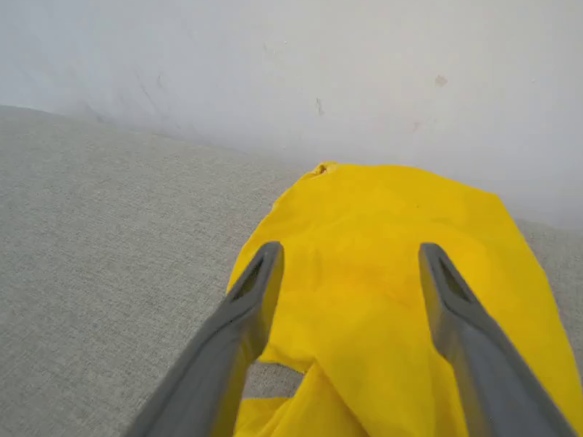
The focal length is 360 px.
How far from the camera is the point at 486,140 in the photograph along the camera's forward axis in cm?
30.9

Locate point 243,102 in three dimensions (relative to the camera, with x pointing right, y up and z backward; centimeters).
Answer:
(-5.6, 13.8, -43.8)

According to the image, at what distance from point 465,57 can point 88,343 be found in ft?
1.052

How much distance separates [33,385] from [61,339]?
2.4 cm

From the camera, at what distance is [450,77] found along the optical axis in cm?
28.8

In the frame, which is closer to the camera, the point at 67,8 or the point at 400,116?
the point at 400,116

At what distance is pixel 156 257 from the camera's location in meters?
0.246

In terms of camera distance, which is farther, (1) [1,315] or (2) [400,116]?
(2) [400,116]

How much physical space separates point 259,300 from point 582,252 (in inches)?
9.67

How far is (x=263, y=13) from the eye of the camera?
1.117ft

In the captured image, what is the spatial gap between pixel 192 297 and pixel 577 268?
243 mm

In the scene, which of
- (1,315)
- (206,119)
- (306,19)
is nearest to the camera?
(1,315)

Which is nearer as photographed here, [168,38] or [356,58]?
[356,58]

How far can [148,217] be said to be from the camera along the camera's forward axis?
28.0 centimetres

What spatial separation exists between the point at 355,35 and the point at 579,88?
0.621 feet

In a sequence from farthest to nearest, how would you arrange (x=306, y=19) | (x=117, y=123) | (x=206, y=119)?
1. (x=117, y=123)
2. (x=206, y=119)
3. (x=306, y=19)

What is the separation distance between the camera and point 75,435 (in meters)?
0.171

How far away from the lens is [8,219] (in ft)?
0.954

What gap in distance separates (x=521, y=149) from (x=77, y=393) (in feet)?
1.175

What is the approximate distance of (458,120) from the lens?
311 millimetres

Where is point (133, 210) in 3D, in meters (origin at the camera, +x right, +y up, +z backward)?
(-0.115, 0.006, -0.287)

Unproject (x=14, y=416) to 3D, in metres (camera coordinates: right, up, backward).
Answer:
(-0.124, -0.089, -0.180)

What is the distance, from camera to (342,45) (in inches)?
12.64
